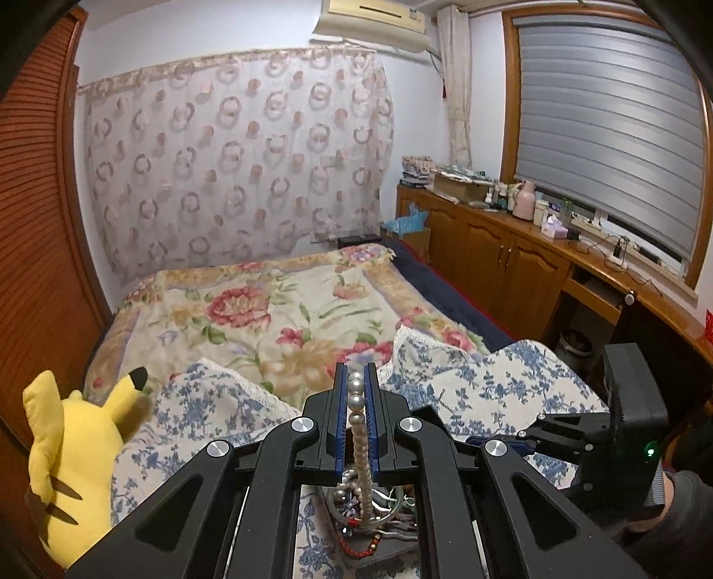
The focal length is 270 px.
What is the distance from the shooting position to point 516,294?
1.332 metres

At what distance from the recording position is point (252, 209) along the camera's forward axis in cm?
176.5

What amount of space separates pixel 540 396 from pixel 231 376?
2.213ft

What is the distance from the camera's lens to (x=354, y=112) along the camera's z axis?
5.442 feet

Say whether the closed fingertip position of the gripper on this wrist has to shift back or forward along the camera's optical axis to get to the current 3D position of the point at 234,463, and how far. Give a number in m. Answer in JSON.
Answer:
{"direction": "back", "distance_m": 0.066}

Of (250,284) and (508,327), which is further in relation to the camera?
(508,327)

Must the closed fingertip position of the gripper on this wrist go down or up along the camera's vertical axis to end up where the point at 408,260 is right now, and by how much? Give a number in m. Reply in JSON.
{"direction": "up", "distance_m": 0.247}

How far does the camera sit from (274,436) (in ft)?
0.239

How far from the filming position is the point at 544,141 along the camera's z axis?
1.259 meters

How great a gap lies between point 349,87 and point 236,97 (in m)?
0.803

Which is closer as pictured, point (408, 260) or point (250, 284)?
point (250, 284)

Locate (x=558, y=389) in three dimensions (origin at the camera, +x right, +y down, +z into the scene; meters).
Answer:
(0.312, 0.133, 0.323)

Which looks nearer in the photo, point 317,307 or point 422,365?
point 422,365

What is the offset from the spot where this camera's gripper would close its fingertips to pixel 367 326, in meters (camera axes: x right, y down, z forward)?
(0.037, 0.042, 0.778)

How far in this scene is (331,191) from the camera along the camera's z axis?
75.84 inches

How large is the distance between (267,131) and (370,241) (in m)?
1.126

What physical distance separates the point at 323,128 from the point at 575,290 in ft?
6.082

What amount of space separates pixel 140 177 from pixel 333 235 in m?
1.555

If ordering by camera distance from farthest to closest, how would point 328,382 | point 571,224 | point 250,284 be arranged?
point 571,224 > point 250,284 > point 328,382

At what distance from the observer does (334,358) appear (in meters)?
0.754

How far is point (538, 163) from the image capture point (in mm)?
1376

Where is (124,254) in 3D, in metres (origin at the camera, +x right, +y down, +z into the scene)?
(-1.684, -0.350, 1.445)

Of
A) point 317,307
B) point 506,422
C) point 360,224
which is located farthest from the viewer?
point 360,224

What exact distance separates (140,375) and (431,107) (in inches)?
100.30

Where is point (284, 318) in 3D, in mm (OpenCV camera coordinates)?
(-252, 53, 937)

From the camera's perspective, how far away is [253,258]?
6.380 feet

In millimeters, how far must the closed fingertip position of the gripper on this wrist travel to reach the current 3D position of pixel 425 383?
247
